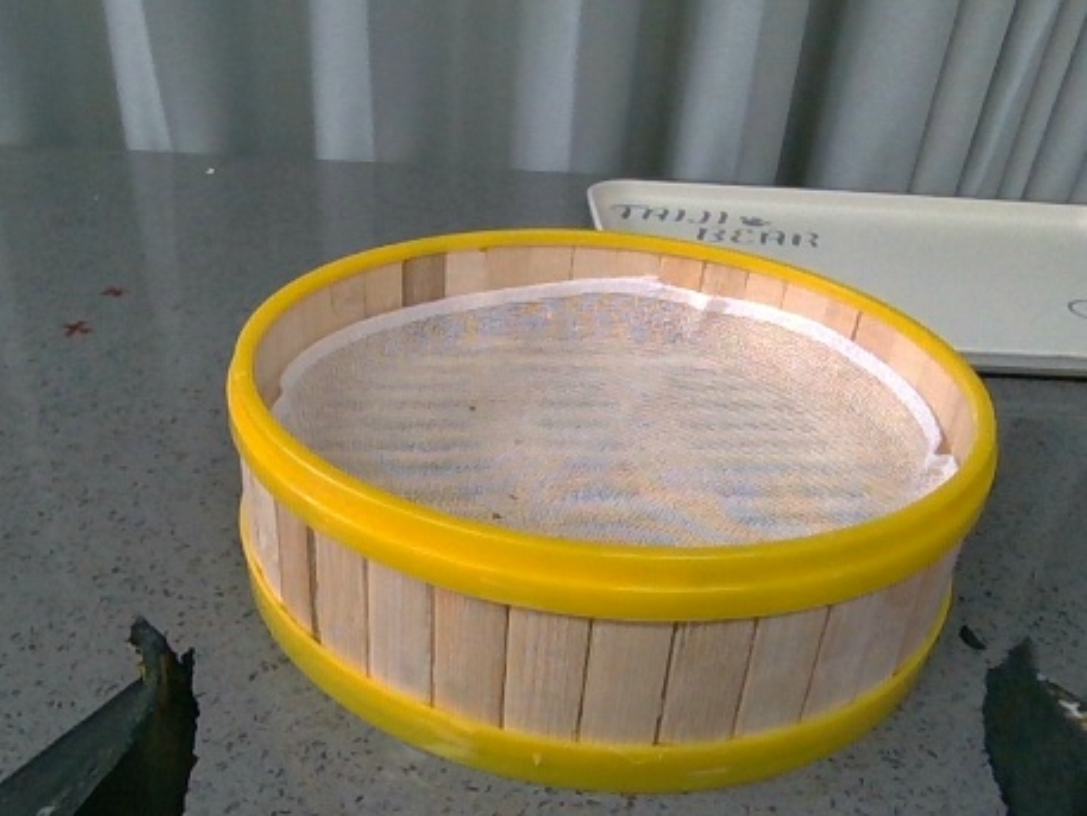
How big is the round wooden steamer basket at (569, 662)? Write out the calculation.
Physical size ~ 17.1 cm
Opposite edges: (244, 466), (954, 555)
Size in the image = sqrt((954 - 244)**2 + (555 - 466)**2) = 716 px
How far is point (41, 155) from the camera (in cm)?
73.0
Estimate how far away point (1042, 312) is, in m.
0.518
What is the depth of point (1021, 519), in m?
0.336
